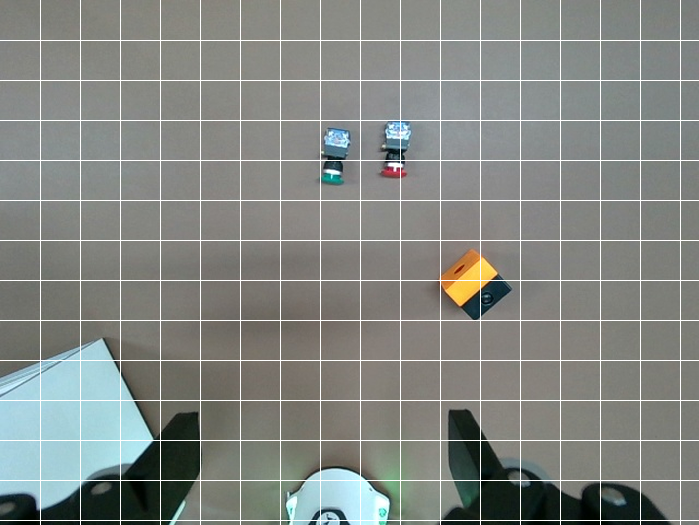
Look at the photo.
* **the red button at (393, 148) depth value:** 0.62 meters
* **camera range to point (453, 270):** 0.64 meters
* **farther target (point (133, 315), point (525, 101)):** point (133, 315)
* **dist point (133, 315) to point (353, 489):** 0.49 meters
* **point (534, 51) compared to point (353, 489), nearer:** point (534, 51)
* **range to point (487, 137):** 0.63 meters
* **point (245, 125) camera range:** 0.65 meters
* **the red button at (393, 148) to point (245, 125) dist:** 0.23 meters
